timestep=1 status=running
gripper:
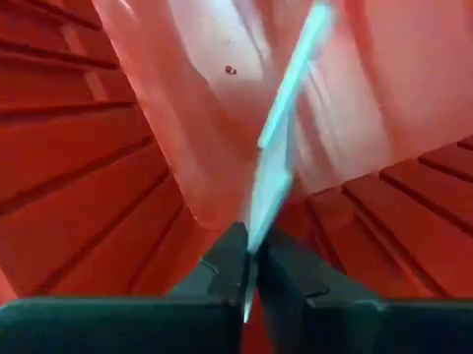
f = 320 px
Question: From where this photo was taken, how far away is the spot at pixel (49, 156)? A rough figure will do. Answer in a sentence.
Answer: Judging by eye, the spot at pixel (49, 156) is 6 inches from the camera.

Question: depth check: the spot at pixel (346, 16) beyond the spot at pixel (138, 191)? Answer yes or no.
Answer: yes

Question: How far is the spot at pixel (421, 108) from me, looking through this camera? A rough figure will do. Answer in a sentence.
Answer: The estimated depth of the spot at pixel (421, 108) from the camera is 10 inches.

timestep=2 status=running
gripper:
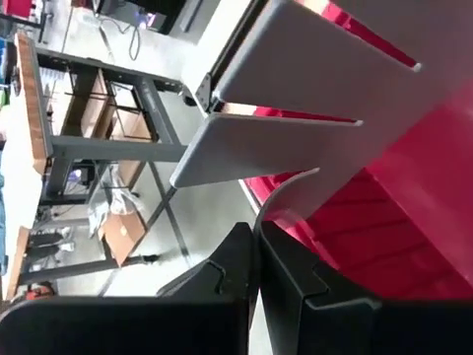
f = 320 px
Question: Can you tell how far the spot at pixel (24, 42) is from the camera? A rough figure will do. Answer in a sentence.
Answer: The range from the camera to the spot at pixel (24, 42) is 55 inches.

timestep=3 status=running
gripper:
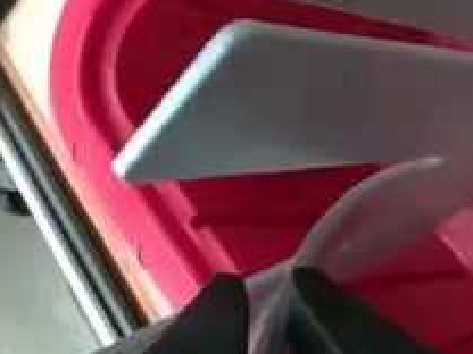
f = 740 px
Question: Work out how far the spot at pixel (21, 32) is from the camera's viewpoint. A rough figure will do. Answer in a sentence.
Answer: Seen from the camera, the spot at pixel (21, 32) lies at a depth of 22 inches.

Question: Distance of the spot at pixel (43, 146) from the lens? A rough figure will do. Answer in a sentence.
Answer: From the viewpoint of this photo, the spot at pixel (43, 146) is 22 inches away.

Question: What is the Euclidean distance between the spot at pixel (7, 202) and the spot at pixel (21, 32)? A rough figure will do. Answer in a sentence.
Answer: A string stretched from the spot at pixel (7, 202) to the spot at pixel (21, 32) would measure 46 inches.

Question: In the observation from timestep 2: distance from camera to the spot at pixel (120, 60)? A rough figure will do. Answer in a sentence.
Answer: The camera's distance to the spot at pixel (120, 60) comes out to 121 inches.

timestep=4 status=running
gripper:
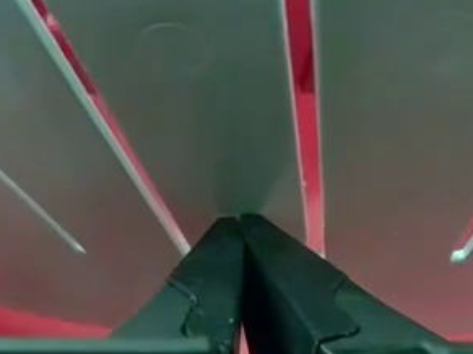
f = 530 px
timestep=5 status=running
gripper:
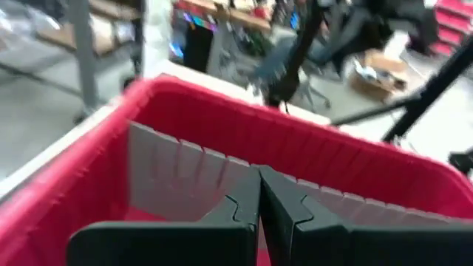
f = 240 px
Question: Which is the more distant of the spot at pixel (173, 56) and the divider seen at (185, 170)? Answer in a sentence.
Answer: Depth comparison of the spot at pixel (173, 56) and the divider seen at (185, 170): the farther is the spot at pixel (173, 56).

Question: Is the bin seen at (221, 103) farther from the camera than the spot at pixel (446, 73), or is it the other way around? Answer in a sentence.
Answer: Given the bin seen at (221, 103) and the spot at pixel (446, 73), the farther one from the lens is the spot at pixel (446, 73).

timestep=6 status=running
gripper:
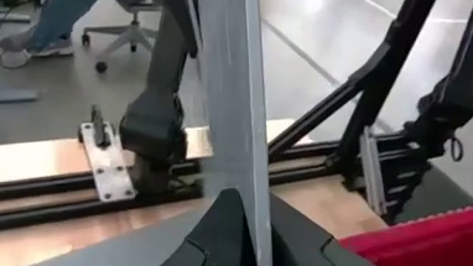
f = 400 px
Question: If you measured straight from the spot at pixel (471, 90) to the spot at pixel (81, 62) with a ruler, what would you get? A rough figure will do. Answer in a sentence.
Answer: The vector from the spot at pixel (471, 90) to the spot at pixel (81, 62) has a length of 85 inches.

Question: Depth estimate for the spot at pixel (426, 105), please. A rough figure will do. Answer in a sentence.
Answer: The spot at pixel (426, 105) lies at roughly 33 inches from the camera.

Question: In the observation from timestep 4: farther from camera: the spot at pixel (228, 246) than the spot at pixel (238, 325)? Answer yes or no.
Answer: yes

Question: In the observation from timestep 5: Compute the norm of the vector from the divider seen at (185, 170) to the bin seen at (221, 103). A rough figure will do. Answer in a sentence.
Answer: distance from the divider seen at (185, 170) to the bin seen at (221, 103) is roughly 5 inches

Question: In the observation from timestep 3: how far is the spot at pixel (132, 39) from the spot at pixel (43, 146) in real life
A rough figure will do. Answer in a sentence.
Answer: The real-world distance between the spot at pixel (43, 146) and the spot at pixel (132, 39) is approximately 14 inches.

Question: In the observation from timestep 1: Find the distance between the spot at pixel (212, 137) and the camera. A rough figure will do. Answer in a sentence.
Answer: Along the camera's viewing axis, the spot at pixel (212, 137) is 11 inches out.

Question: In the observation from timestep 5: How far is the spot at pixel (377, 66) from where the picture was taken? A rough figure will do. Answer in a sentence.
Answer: From the lens, the spot at pixel (377, 66) is about 124 inches away.

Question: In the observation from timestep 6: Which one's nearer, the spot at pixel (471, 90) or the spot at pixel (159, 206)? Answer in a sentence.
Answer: Looking at the spot at pixel (471, 90) and the spot at pixel (159, 206), the camera sits closer to the spot at pixel (159, 206).

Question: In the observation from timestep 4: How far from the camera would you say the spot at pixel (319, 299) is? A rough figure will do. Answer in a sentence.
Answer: Relative to the camera, the spot at pixel (319, 299) sits at a depth of 3 inches.

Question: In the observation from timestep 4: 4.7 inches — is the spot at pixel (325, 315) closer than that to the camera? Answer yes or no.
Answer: yes

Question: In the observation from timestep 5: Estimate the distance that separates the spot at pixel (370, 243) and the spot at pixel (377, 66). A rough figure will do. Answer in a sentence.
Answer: In the real scene, the spot at pixel (370, 243) and the spot at pixel (377, 66) are separated by 147 inches, point to point.

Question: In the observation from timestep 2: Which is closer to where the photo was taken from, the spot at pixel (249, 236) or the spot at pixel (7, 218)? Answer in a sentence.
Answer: Of the spot at pixel (249, 236) and the spot at pixel (7, 218), the camera is closer to the spot at pixel (249, 236).

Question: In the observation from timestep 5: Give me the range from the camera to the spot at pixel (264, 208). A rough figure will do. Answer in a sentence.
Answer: Looking through the camera, the spot at pixel (264, 208) is about 3 inches away.

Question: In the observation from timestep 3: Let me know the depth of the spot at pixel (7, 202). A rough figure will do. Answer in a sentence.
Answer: Seen from the camera, the spot at pixel (7, 202) lies at a depth of 65 inches.

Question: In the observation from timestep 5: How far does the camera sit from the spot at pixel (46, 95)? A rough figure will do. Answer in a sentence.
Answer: The estimated depth of the spot at pixel (46, 95) from the camera is 67 inches.

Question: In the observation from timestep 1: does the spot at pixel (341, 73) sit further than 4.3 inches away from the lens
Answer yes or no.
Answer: yes

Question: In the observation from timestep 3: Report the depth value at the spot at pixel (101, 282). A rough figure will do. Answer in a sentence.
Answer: Relative to the camera, the spot at pixel (101, 282) sits at a depth of 19 inches.

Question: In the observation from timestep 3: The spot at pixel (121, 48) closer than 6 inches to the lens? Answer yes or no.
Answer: no

